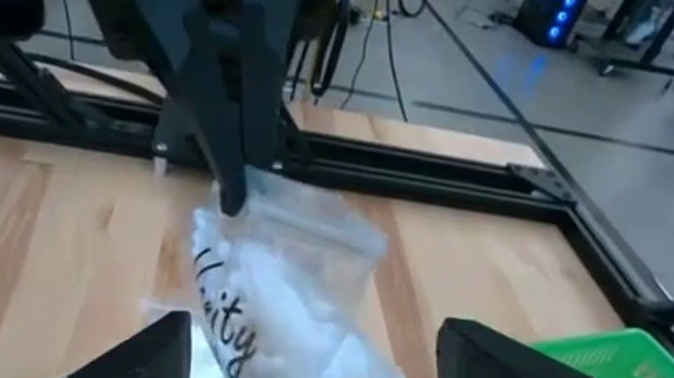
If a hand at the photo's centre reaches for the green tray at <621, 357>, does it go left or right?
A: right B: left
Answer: A
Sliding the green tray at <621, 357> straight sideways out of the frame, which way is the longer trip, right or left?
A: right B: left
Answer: B
